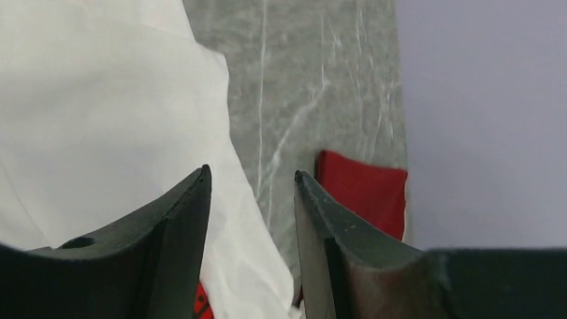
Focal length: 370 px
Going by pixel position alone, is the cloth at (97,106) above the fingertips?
yes
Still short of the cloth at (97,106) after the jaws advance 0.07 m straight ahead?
yes
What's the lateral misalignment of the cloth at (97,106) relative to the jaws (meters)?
0.125 m left
